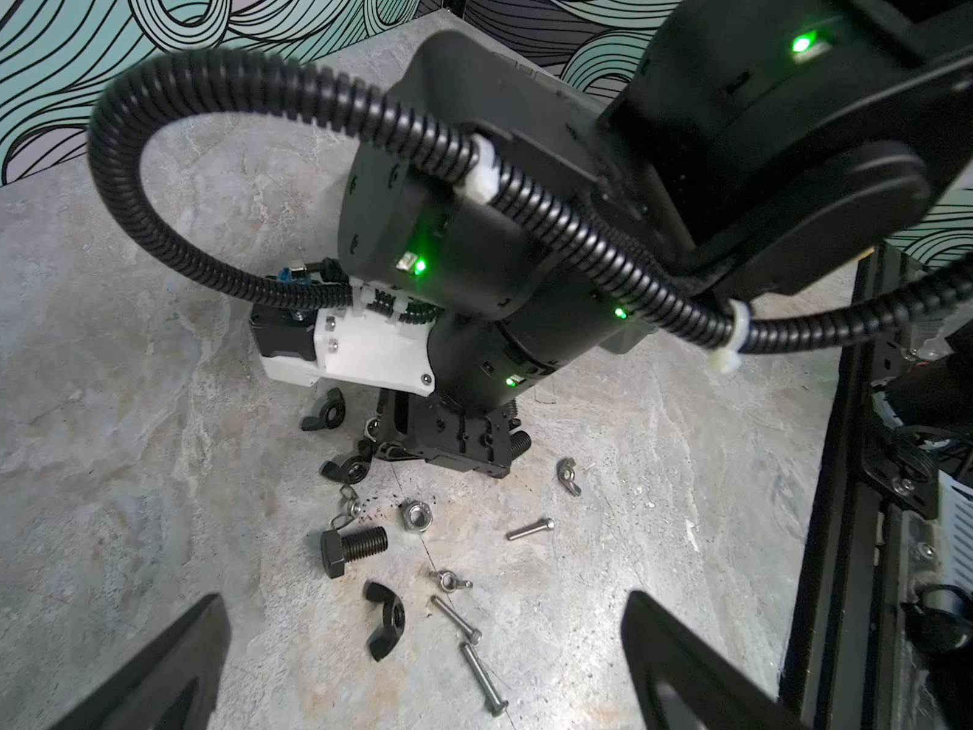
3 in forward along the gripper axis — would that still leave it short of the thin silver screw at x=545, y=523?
yes
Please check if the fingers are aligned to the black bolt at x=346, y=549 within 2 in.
no
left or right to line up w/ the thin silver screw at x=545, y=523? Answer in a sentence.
To reach the thin silver screw at x=545, y=523, the hand has to go right.
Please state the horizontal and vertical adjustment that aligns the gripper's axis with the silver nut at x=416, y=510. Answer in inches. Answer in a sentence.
The alignment correction needed for the silver nut at x=416, y=510 in the tool frame is 0.3 in to the left and 4.9 in down.
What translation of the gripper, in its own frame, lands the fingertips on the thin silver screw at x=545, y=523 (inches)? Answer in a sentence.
Measured from the fingertips in the tool frame, the thin silver screw at x=545, y=523 lies 3.4 in to the right, 5.5 in down and 6.2 in forward.
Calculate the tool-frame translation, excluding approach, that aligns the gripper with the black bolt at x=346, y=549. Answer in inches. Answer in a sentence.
The sideways and vertical offset from the gripper's axis to the black bolt at x=346, y=549 is 2.0 in to the left and 4.8 in down.
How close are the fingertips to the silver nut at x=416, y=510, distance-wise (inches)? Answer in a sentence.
Distance from the claw tips to the silver nut at x=416, y=510 is estimated at 7.8 in.
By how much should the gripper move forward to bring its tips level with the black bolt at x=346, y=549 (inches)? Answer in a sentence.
Ignoring sideways offset, the black bolt at x=346, y=549 is ahead of the fingertips along the approach axis by 4.8 in.
